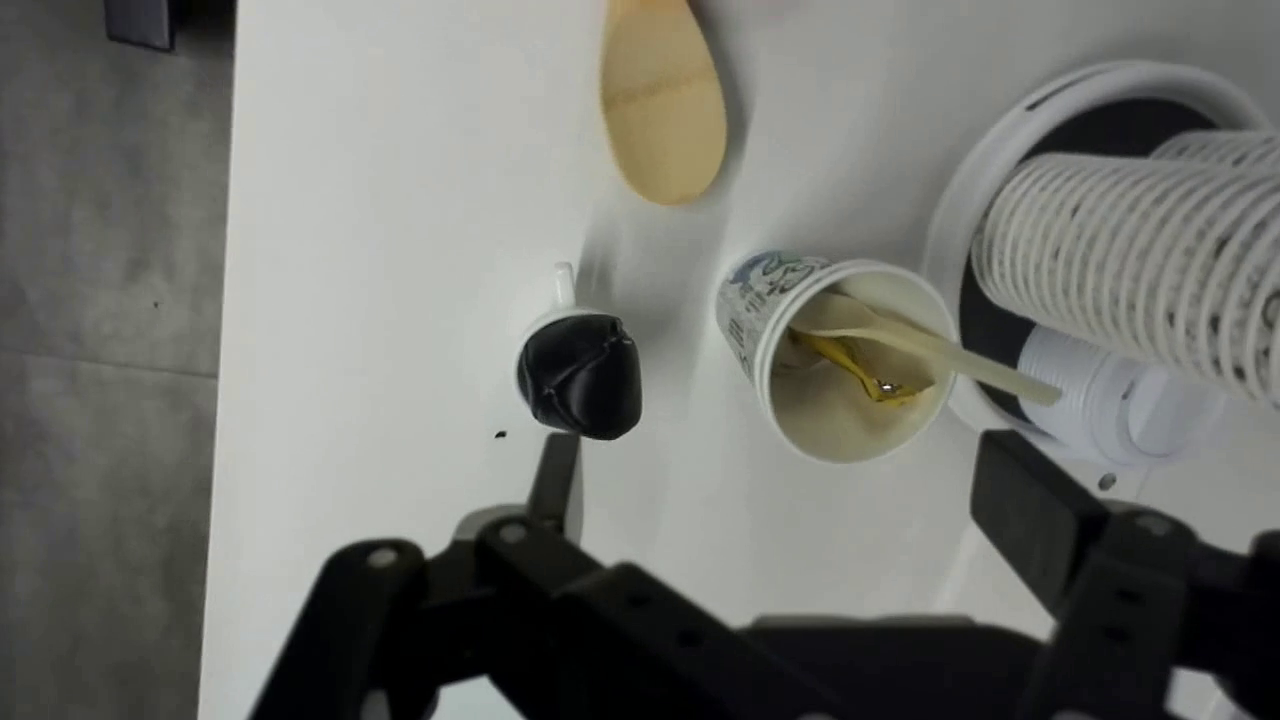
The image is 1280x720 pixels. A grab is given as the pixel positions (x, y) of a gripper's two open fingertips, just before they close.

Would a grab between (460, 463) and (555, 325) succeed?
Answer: No

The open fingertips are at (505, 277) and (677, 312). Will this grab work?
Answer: No

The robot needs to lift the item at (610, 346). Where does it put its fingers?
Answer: [[493, 385], [649, 327]]

